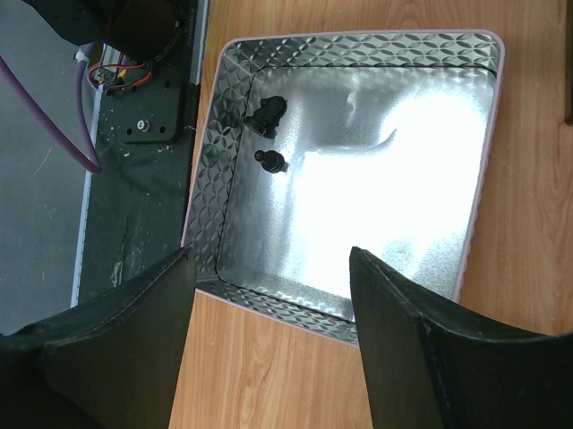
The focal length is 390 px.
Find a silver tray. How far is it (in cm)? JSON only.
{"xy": [390, 93], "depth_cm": 25.2}
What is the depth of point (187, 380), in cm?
31.0
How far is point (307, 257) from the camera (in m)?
0.270
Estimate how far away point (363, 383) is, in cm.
24.7
